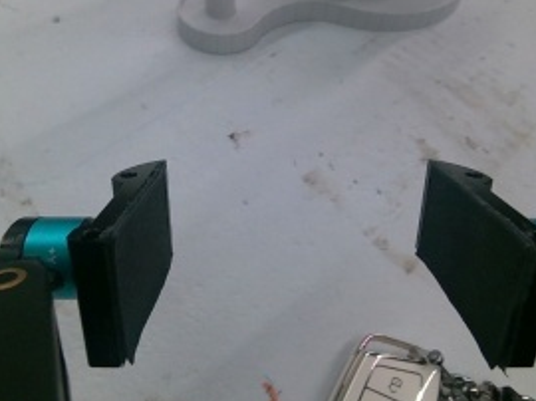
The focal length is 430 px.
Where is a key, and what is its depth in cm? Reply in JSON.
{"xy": [386, 394], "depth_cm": 17.1}
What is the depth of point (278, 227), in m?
0.22
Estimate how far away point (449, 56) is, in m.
0.30
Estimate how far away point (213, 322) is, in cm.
19.5
